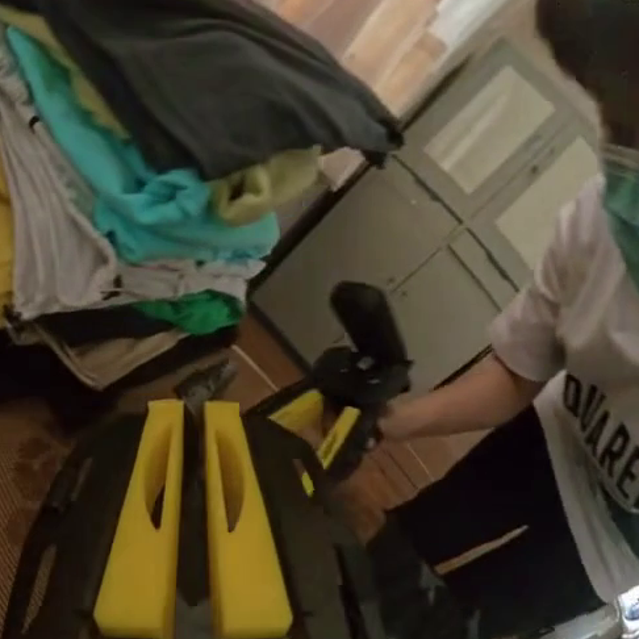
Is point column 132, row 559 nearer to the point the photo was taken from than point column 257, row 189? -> yes
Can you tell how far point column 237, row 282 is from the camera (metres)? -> about 0.518 m
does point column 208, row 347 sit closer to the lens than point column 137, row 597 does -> no
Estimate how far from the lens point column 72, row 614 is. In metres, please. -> about 0.041 m
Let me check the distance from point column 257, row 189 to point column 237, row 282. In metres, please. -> about 0.241 m
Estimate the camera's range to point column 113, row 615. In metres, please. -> about 0.044 m
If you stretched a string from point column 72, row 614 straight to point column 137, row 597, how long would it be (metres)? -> about 0.013 m
